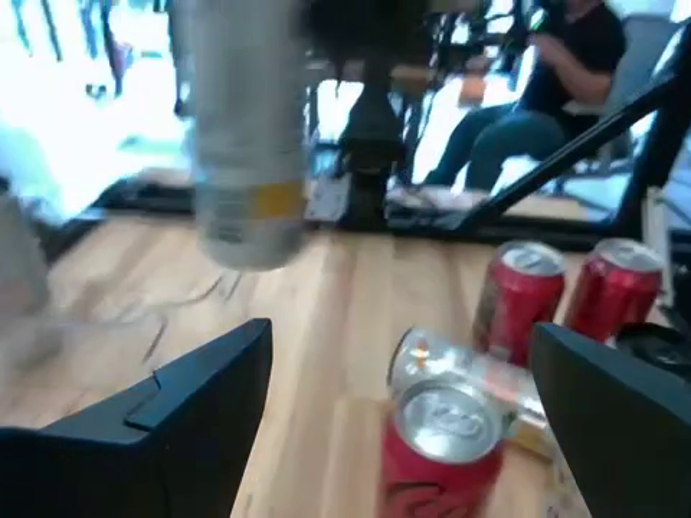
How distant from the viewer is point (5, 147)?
3115 mm

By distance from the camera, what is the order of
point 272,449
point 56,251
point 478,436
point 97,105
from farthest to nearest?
point 97,105
point 56,251
point 272,449
point 478,436

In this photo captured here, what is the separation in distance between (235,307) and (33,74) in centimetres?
491.3

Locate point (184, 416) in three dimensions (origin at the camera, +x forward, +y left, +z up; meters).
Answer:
(0.065, 0.022, -0.022)

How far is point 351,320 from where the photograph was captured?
49.4 cm

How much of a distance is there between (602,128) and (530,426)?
393 mm

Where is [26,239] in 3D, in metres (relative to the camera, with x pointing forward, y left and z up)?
(0.369, 0.249, 0.015)

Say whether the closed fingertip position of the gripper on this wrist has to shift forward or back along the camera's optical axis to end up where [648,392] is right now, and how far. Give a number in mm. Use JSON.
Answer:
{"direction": "back", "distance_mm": 40}

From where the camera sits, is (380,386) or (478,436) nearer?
(478,436)

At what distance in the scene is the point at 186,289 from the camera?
1.726 feet

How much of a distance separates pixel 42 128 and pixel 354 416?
3.979m

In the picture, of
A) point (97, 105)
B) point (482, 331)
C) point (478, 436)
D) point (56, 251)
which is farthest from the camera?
point (97, 105)

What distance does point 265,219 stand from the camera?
0.263 metres

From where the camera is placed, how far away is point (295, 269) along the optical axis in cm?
57.3

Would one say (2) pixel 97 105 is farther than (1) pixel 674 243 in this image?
Yes

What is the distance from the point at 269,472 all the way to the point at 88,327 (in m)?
0.251

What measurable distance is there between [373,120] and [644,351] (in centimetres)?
42.5

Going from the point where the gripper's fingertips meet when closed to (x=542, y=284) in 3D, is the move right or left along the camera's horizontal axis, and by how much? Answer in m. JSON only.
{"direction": "right", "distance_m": 0.142}

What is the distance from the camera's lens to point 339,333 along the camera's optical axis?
0.477 m

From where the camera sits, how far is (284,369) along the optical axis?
0.430m

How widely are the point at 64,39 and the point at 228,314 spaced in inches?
185.70

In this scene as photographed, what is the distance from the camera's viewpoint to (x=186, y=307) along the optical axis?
50.1 cm

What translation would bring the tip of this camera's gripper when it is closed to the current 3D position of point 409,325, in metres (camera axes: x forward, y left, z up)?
(0.382, -0.054, -0.051)

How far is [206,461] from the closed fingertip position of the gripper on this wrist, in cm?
5.2

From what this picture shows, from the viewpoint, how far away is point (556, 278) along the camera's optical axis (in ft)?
1.197

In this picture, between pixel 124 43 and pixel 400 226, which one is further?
pixel 124 43

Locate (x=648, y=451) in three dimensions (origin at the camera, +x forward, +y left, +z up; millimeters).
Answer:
(68, -46, -29)
